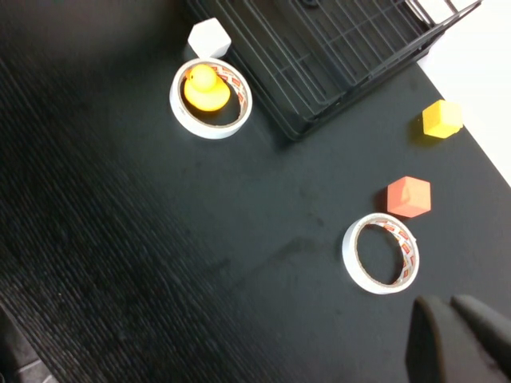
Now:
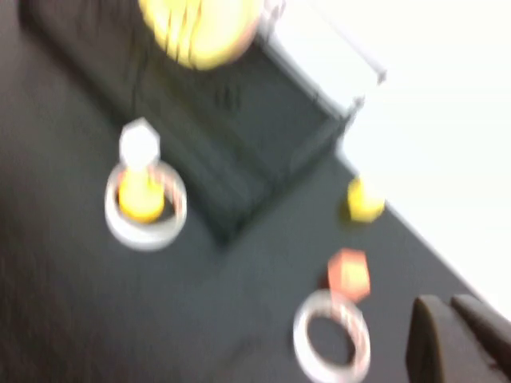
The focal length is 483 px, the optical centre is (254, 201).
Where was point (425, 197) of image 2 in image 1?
[510, 123]
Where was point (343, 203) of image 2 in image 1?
[418, 116]
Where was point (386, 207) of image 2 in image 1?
[463, 125]
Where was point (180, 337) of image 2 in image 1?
[233, 230]
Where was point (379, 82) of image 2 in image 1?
out of view
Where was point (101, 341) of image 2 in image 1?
[158, 222]
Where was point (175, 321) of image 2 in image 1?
[229, 214]
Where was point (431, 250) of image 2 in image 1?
[503, 180]
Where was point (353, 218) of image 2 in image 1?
[426, 131]
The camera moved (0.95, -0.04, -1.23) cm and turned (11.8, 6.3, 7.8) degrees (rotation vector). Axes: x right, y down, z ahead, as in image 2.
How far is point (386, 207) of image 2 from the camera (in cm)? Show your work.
Same point in image 1: (463, 125)
Lens distortion: small
Corrected for the turn = (463, 125) rotated by (-11.8, -6.3, -7.8) degrees = (395, 203)
Disparity in x = 395 - 386 = 9 px, too small to triangulate
Depth ≈ 73.9 cm
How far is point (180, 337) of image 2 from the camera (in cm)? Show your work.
Same point in image 1: (233, 230)
Lens distortion: small
Corrected for the turn = (233, 230) rotated by (-11.8, -6.3, -7.8) degrees = (189, 340)
Disparity in x = 189 - 180 = 9 px, too small to triangulate
Depth ≈ 50.6 cm
